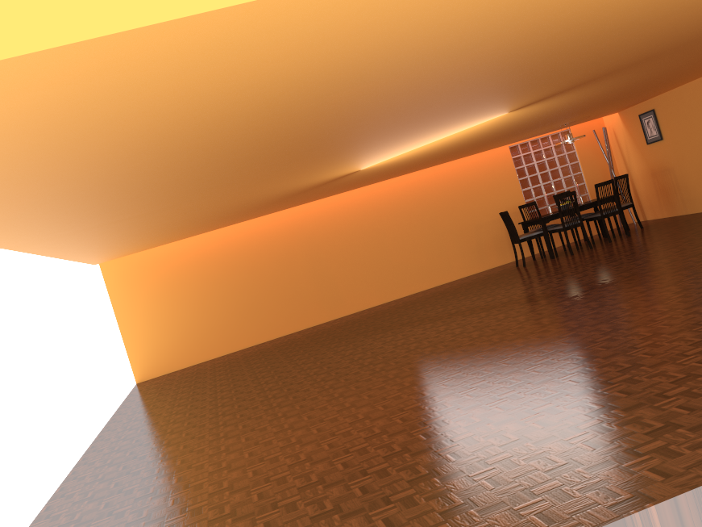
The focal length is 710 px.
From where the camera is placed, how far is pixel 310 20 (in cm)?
226

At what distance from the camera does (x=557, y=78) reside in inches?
207

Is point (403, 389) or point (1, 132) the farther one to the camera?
point (403, 389)

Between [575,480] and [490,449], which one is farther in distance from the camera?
[490,449]

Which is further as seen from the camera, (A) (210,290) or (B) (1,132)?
(A) (210,290)

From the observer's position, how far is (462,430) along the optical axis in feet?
11.2

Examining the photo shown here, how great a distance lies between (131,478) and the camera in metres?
4.45

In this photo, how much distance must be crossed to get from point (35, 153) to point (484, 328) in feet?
13.3

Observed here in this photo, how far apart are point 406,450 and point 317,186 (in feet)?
16.2

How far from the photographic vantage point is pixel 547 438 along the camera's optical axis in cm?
295

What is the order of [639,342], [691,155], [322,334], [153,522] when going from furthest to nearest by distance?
1. [691,155]
2. [322,334]
3. [639,342]
4. [153,522]

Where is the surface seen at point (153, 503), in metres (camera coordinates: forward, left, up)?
(3.75, 1.04, -1.26)

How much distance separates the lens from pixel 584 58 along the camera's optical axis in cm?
472

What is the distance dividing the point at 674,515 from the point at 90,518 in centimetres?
296

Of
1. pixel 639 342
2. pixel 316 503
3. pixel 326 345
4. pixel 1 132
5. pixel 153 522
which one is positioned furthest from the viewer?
pixel 326 345

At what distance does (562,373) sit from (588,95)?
4168 millimetres

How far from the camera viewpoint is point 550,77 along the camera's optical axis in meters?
5.11

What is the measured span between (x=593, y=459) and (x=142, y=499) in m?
2.45

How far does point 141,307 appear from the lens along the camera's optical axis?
32.6 ft

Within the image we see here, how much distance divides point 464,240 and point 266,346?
3.47 metres

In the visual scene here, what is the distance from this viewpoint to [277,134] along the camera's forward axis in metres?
4.05

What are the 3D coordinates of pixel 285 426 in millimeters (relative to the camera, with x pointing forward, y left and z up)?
(4590, 420, -1047)

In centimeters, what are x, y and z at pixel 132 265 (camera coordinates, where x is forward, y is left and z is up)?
(994, 305, -2)
